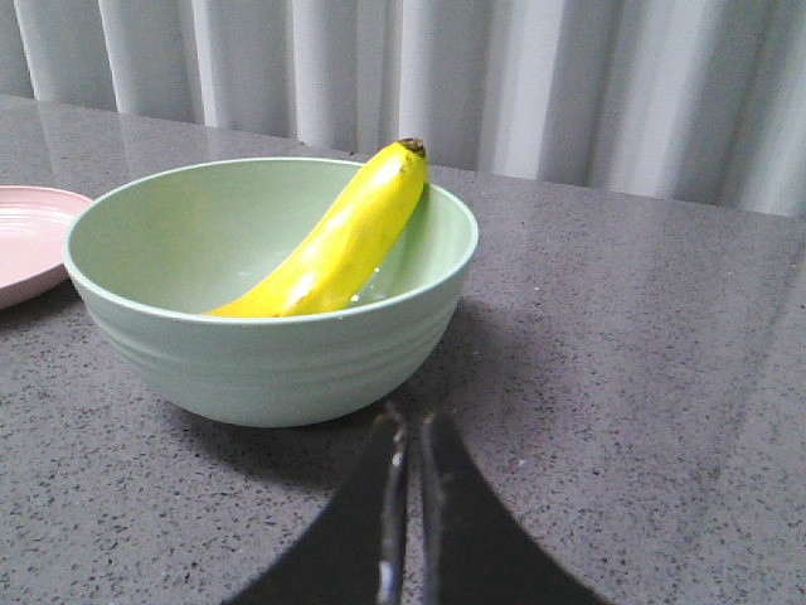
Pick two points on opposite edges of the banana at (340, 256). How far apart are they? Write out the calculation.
Physical size ≈ 4.3 cm
Endpoints: (314, 227), (364, 281)
Size in the image = √((364 - 314)² + (281 - 227)²) = 74 px
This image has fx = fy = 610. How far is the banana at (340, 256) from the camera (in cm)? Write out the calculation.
Depth = focal length · physical size / size in the image = 610 · 4.3 / 74 = 35.4 cm
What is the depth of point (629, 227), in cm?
56.7
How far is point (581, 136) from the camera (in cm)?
66.5
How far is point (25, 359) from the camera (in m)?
0.353
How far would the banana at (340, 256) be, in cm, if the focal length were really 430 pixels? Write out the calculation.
Depth = focal length · physical size / size in the image = 430 · 4.3 / 74 = 25.0 cm
